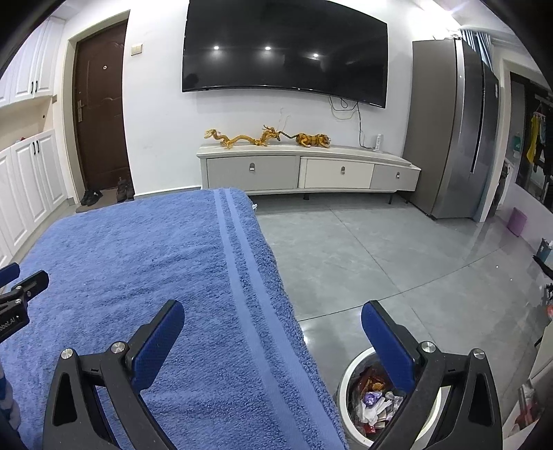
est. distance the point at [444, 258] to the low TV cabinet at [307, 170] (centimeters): 111.9
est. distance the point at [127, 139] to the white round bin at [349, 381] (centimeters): 179.6
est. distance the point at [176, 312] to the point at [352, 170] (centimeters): 155.1
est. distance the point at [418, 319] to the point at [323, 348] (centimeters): 46.4
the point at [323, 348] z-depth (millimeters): 642
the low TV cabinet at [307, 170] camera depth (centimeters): 133.8
